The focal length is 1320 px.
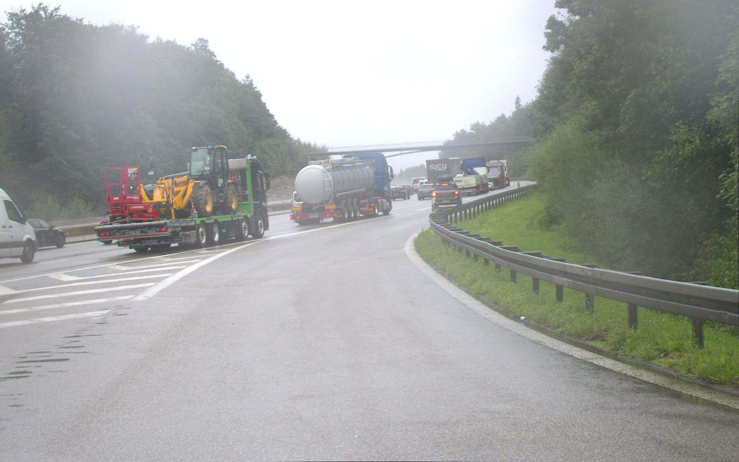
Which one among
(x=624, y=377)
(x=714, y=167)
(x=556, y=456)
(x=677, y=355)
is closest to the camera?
(x=556, y=456)

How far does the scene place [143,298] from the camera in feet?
73.4

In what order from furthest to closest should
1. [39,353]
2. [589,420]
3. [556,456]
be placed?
[39,353]
[589,420]
[556,456]

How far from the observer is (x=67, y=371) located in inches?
504

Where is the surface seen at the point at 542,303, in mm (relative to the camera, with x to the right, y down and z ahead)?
(2322, 1022, 17460)

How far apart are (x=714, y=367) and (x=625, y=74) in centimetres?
2029

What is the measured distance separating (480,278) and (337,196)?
42.8 meters

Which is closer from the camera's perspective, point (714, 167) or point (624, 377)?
point (624, 377)

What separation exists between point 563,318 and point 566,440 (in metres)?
7.61

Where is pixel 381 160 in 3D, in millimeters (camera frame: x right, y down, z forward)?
(856, -3814, 77356)

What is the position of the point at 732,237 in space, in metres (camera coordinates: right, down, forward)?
(6.74, 0.21, 24.30)

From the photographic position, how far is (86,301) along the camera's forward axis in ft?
72.4

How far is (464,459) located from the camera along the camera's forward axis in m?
7.93

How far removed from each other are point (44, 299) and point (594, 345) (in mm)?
11457

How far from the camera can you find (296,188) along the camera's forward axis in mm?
66291

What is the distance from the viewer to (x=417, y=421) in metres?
9.20

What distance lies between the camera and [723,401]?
1033 centimetres

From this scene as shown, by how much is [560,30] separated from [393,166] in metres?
38.6

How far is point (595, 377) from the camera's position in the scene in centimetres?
1161

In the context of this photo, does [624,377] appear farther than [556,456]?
Yes

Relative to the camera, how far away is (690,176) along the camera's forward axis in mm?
26548

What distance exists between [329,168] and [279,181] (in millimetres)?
13068
